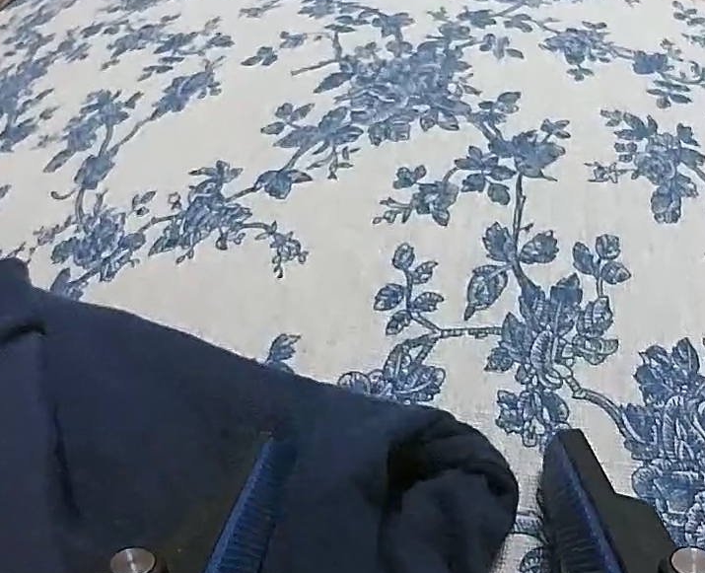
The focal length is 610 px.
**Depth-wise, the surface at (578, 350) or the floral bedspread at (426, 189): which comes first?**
Pretty sure it's the surface at (578, 350).

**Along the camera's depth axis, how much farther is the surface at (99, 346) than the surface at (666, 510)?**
Around 1.2 inches, I think.

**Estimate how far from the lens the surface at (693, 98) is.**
Around 8.1 inches.

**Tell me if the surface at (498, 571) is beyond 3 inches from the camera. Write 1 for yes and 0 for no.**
1

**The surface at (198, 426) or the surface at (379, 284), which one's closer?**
the surface at (198, 426)

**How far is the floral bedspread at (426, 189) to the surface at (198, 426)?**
About 4.0 inches.

